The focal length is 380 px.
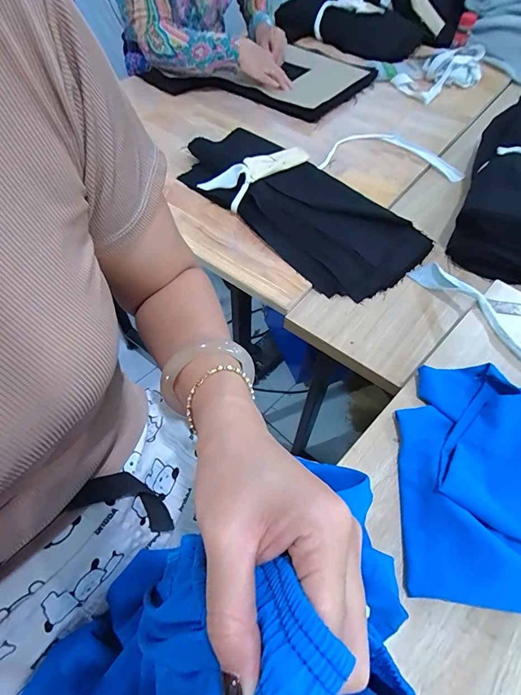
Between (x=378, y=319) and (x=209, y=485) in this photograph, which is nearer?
(x=209, y=485)

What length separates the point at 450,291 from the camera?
0.597 metres

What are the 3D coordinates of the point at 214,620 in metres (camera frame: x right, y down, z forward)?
(-0.018, 0.104, 0.143)

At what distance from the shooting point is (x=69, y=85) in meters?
0.182

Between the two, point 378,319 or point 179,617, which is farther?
point 378,319

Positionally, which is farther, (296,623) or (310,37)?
(310,37)

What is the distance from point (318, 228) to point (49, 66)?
49.7cm

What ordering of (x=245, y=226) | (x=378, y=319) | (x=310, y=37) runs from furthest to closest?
(x=310, y=37), (x=245, y=226), (x=378, y=319)

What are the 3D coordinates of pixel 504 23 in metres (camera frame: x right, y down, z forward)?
(0.727, -0.964, 1.122)

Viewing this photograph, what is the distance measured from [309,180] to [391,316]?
30.8 centimetres

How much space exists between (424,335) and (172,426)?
0.389 metres

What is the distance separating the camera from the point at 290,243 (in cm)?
63.2

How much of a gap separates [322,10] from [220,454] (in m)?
1.508

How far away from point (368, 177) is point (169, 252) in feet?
1.955

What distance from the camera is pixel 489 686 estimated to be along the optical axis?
301mm

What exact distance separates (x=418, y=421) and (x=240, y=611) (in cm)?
33.6

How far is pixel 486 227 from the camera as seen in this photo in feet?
1.958

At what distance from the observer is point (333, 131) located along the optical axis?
89.2cm

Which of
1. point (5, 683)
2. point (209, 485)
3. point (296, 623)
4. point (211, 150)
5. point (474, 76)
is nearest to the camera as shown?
point (296, 623)

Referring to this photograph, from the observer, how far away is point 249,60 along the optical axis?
87.4cm

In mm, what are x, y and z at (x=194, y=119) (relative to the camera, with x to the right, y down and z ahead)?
(-159, -548, 905)

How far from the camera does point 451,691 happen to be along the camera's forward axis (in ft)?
0.980

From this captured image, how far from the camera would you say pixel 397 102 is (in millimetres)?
976
